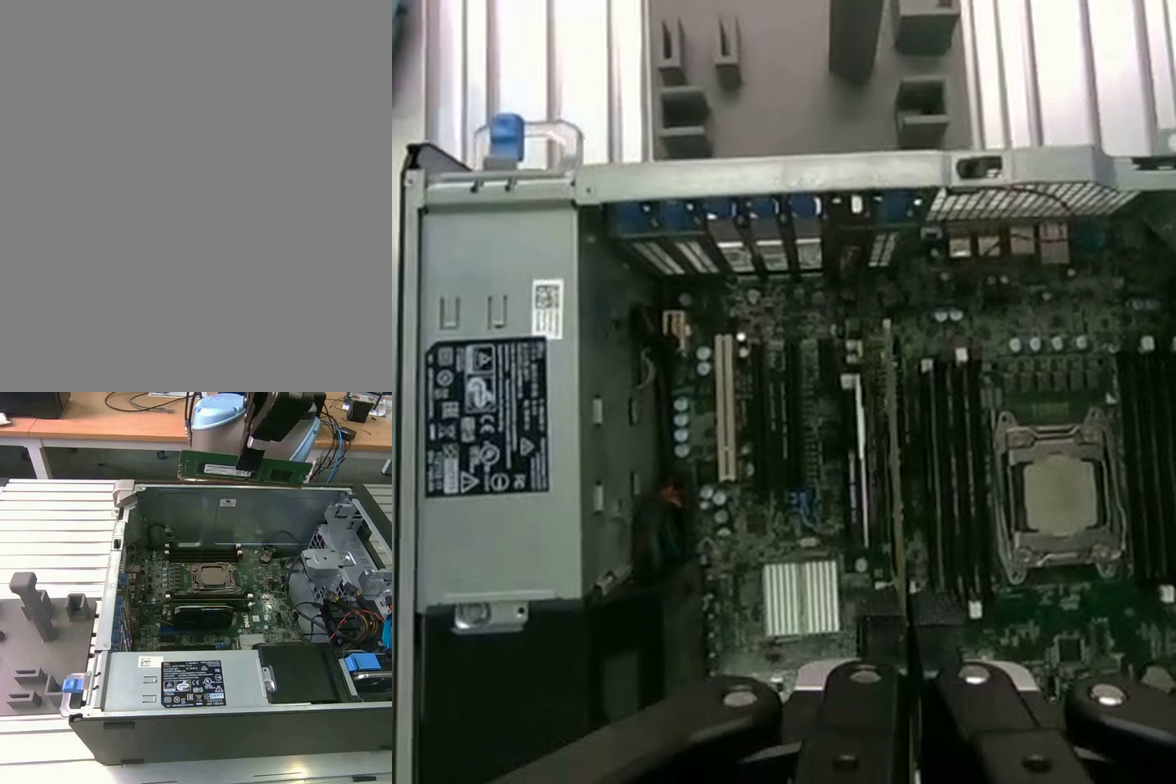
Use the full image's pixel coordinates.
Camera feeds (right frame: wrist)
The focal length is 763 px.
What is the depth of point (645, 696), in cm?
32.3
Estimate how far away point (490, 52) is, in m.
0.499
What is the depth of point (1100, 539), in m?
0.454
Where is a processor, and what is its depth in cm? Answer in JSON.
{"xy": [1061, 493], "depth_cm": 45.5}
